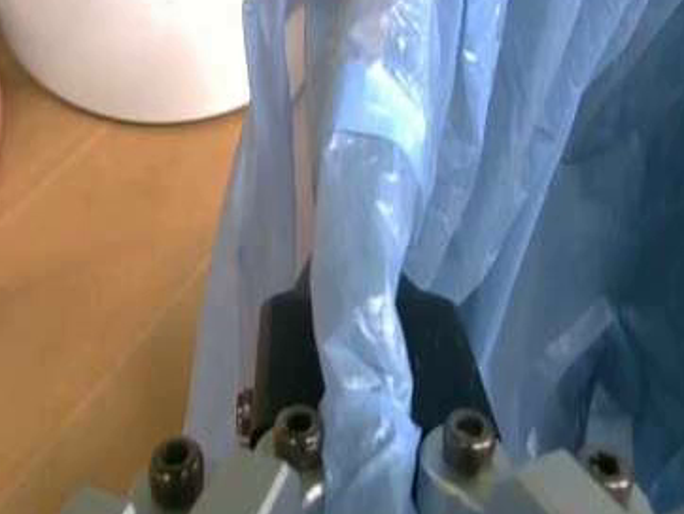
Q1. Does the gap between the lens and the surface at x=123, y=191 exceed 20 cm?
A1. Yes

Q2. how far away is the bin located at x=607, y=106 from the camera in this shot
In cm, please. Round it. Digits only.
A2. 21

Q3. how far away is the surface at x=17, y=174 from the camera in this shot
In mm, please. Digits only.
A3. 499

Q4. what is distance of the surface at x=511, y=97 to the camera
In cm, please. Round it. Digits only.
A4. 17

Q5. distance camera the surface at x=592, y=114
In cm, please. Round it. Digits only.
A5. 22

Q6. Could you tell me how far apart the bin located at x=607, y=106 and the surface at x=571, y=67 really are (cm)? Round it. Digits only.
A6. 5

